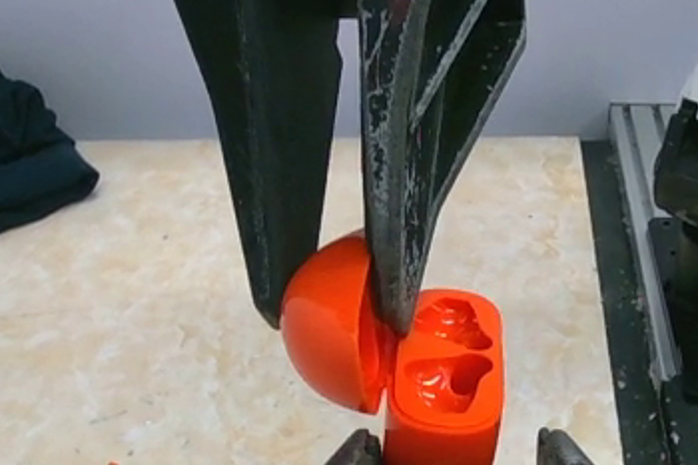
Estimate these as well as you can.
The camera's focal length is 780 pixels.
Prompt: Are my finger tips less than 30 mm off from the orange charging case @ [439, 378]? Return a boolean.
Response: True

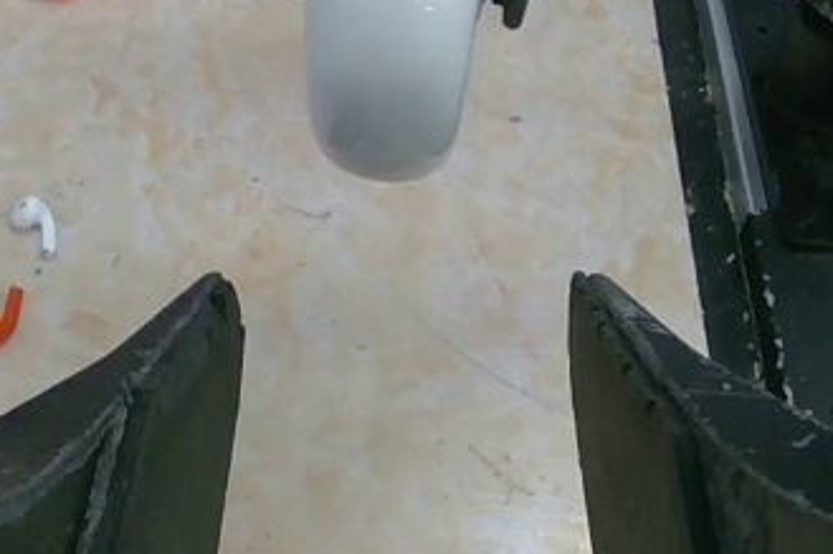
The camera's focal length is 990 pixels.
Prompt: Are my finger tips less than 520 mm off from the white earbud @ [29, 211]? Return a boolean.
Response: True

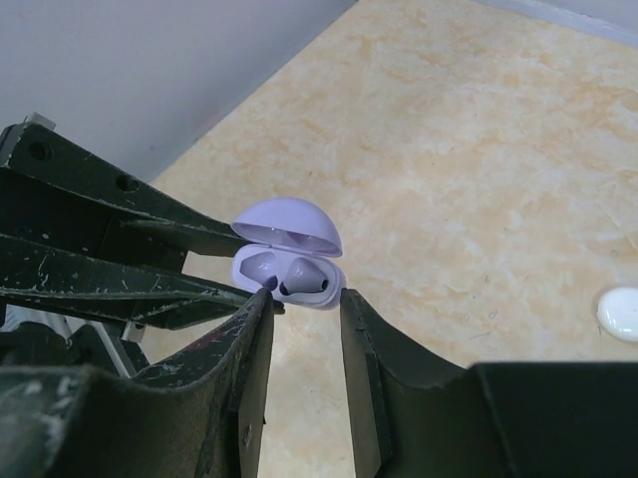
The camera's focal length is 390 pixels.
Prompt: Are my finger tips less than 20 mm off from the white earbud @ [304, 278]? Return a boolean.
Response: True

